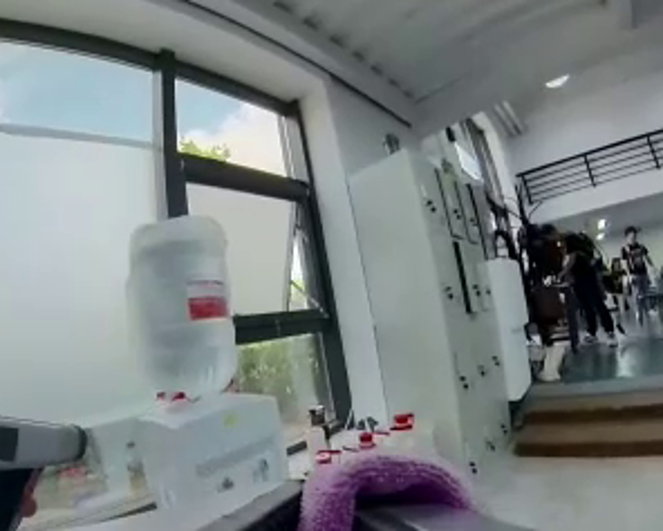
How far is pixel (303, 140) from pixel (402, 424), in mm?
1848 millimetres
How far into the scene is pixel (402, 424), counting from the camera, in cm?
147.9 centimetres
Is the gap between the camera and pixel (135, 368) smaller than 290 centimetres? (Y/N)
Y
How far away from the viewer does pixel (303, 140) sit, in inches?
88.6 inches
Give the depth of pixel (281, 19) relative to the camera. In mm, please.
1827 millimetres
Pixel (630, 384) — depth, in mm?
1838 millimetres
